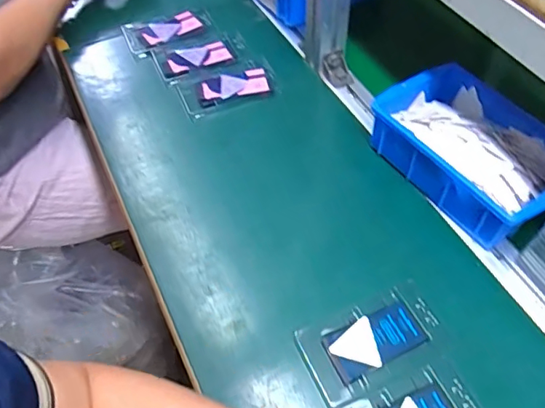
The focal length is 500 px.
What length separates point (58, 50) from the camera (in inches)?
28.84

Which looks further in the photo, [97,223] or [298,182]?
[97,223]

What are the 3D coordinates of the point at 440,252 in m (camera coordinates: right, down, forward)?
(0.172, 0.050, 0.512)

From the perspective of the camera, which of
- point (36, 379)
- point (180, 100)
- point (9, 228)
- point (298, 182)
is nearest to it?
point (36, 379)

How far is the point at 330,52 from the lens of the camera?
2.159 feet

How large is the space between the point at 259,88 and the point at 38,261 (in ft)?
1.871

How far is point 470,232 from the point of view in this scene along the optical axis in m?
0.508

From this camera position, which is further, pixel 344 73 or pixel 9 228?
pixel 9 228

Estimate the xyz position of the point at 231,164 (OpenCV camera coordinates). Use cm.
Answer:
(-4.8, -4.6, 59.2)

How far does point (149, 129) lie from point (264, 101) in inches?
5.92

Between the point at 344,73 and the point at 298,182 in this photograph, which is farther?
the point at 344,73

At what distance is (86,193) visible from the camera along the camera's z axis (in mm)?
785

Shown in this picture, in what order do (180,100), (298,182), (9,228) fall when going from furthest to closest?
(9,228) → (180,100) → (298,182)

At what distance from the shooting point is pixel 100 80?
26.91 inches

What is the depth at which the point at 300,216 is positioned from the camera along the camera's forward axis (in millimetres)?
549

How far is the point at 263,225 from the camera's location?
54.1 cm

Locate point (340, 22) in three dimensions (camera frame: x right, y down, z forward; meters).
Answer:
(0.086, -0.229, 0.634)

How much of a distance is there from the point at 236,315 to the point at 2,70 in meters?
0.421

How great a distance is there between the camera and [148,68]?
0.700 metres

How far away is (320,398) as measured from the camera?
424mm

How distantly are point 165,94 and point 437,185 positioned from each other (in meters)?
0.364

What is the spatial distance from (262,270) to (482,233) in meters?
0.222

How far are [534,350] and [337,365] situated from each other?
0.178 metres
